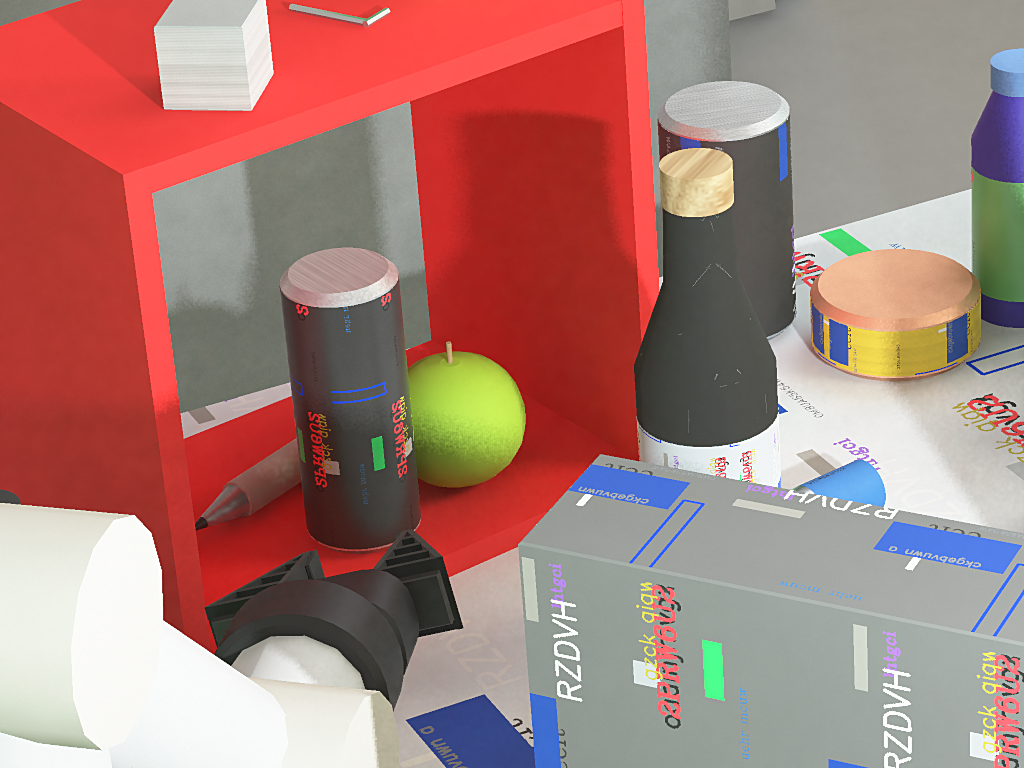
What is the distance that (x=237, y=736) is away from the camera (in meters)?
1.18

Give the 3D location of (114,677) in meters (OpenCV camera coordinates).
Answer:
(-0.125, 0.092, 1.097)

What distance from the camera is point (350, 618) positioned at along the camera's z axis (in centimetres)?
130.9

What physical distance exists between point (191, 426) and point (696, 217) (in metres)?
0.41

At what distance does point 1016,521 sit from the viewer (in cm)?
160.1

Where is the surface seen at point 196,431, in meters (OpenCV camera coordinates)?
(-0.157, 0.024, 1.729)

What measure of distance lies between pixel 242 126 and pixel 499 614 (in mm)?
265

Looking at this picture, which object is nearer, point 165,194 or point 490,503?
point 490,503

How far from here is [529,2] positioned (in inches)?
60.48

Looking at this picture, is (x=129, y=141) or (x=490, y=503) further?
(x=490, y=503)

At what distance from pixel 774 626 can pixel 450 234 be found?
0.69 metres

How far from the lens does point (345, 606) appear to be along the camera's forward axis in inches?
51.81

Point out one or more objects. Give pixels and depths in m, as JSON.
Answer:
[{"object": "cube", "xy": [213, 54], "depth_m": 1.442}]

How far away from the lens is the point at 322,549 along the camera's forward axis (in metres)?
1.60

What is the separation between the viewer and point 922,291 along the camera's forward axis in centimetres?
173.3

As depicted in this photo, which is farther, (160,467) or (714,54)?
(714,54)

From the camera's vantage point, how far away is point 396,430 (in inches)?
61.71

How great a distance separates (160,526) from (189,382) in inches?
25.03
